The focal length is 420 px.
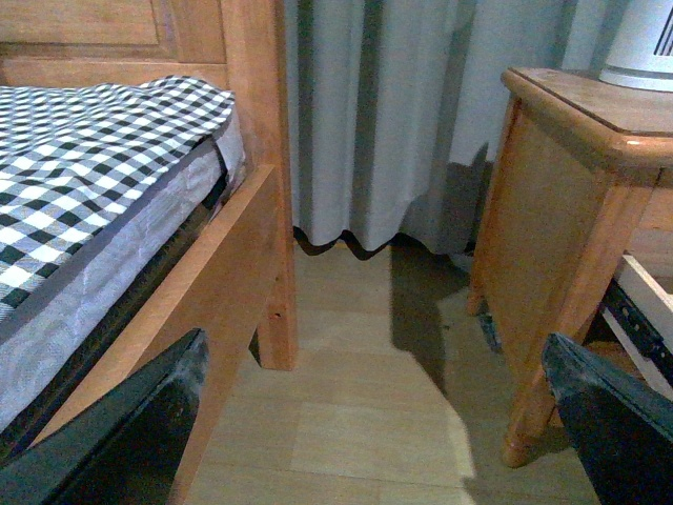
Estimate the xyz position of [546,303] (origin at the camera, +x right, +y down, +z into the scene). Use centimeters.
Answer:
(24.6, 5.3, 48.9)

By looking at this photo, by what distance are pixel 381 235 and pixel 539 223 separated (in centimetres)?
55.6

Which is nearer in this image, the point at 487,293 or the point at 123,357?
the point at 123,357

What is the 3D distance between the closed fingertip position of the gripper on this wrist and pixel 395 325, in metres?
0.786

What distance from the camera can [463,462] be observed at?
60.9cm

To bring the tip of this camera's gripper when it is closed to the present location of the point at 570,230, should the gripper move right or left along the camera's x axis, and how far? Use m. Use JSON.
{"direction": "right", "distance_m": 0.241}

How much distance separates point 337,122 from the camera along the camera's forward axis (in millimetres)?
881

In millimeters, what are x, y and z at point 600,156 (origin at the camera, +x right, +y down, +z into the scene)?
(246, -95, 385)

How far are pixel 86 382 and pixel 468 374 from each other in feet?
2.169

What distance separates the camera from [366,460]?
61.2 centimetres

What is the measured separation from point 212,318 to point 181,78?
28.1cm

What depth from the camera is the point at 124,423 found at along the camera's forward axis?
70mm

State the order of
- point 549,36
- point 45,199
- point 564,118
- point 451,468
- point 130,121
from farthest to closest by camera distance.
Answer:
point 549,36 → point 451,468 → point 564,118 → point 130,121 → point 45,199

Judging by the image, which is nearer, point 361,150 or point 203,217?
point 203,217

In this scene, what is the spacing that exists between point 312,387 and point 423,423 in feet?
0.632

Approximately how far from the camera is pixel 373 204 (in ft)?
3.245

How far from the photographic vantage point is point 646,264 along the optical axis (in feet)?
1.449

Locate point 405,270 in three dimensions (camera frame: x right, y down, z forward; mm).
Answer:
(174, 31, 1057)

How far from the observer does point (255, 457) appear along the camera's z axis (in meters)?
0.615

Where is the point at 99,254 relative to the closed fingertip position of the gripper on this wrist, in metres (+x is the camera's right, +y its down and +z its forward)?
(-0.150, -0.024, 0.147)

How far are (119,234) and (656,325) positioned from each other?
44.2cm

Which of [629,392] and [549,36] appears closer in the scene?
[629,392]

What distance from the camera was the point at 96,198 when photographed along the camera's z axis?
253 millimetres

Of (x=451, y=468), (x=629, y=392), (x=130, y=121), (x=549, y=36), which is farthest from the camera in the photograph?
(x=549, y=36)

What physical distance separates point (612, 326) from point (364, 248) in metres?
0.697

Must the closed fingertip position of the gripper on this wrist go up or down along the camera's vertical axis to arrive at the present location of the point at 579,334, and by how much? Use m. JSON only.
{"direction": "down", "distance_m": 0.062}

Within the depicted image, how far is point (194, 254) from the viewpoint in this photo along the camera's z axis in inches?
13.39
